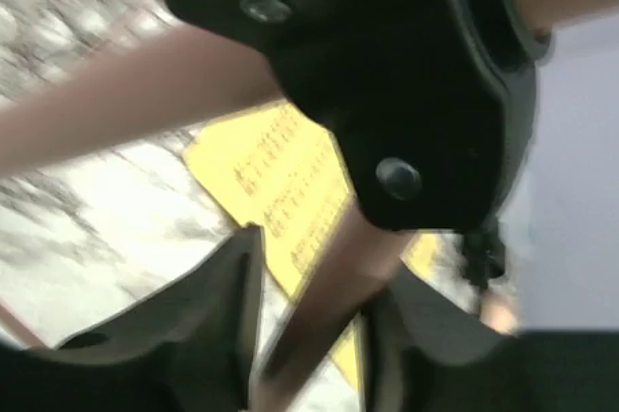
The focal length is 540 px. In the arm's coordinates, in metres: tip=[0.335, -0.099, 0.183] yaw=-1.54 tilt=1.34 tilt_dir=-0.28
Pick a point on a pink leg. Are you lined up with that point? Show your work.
Pink leg: at (333, 290)
Going straight down, the gripper lands at: (22, 280)
Offset right in the image ≈ -0.031 m, after correcting for the viewing angle (in raw pixels, the point is right of the landing spot)
Offset up in the image ≈ -0.017 m
Image right, in the arm's axes = (cos(yaw), sin(yaw)) = (cos(-1.54), sin(-1.54)) = (0.031, -1.000)
Image up, in the arm's axes = (-sin(yaw), cos(yaw)) = (1.000, 0.031)
Move = offset right × image right + offset up × image up = -0.031 × (0.031, -1.000) + (-0.017) × (1.000, 0.031) = (-0.018, 0.030) m
Target = tip + move = (0.335, -0.099) + (-0.018, 0.030) = (0.317, -0.069) m
Distance to move = √((-0.018)² + 0.030²) = 0.035 m
Lined up (within 0.02 m)? 0.035 ≥ 0.02, so no
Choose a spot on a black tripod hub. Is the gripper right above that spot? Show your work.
Black tripod hub: at (395, 18)
Going straight down, the gripper lands at: (22, 280)
Offset right in the image ≈ -0.071 m, after correcting for the viewing angle (in raw pixels, the point is right of the landing spot)
Offset up in the image ≈ 0.005 m
Image right, in the arm's axes = (cos(yaw), sin(yaw)) = (cos(-1.54), sin(-1.54)) = (0.031, -1.000)
Image up, in the arm's axes = (-sin(yaw), cos(yaw)) = (1.000, 0.031)
Move = offset right × image right + offset up × image up = -0.071 × (0.031, -1.000) + 0.005 × (1.000, 0.031) = (0.003, 0.071) m
Target = tip + move = (0.335, -0.099) + (0.003, 0.071) = (0.338, -0.028) m
Distance to move = √(0.003² + 0.071²) = 0.071 m
Lined up (within 0.02 m)? 0.071 ≥ 0.02, so no
